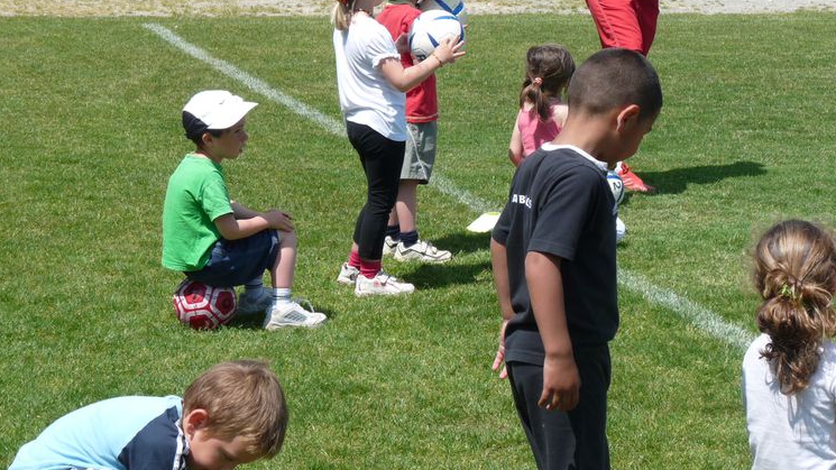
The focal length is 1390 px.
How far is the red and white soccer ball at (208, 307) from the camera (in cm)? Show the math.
Edges: (172, 304), (236, 304)
Real size ≈ 26.0 cm
Size in pixels = 236 - 172 = 64 px
Distance = focal length × real size / size in pixels = 1390 × 26.0 / 64 = 564.7 cm
